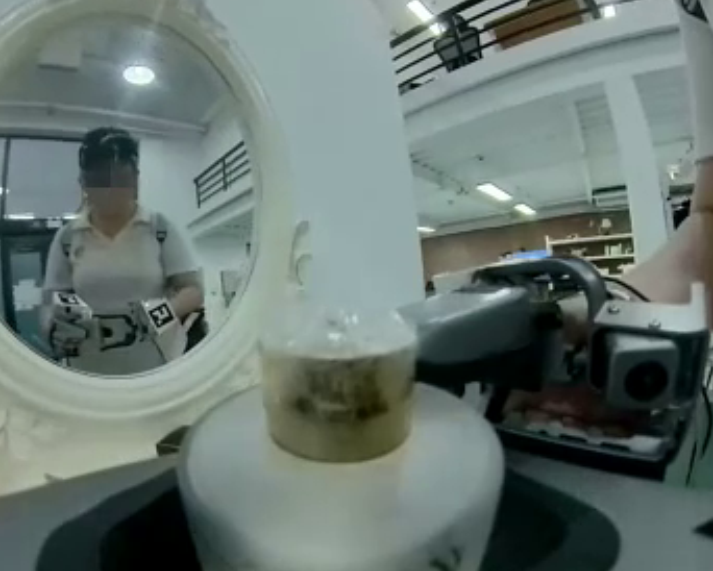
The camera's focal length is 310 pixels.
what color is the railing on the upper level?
The railing is black.
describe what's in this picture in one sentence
A fisheye view shows a clear container with a yellowish-brown lower part in front of the camera, an oval mirror reflecting a person holding gripper devices, and a large white room with an upper-level railing behind.
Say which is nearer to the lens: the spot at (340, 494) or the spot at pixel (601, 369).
spot at (340, 494)
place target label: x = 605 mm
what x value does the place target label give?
605 mm
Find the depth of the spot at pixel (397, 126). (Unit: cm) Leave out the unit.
92.8
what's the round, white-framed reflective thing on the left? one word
Mirror
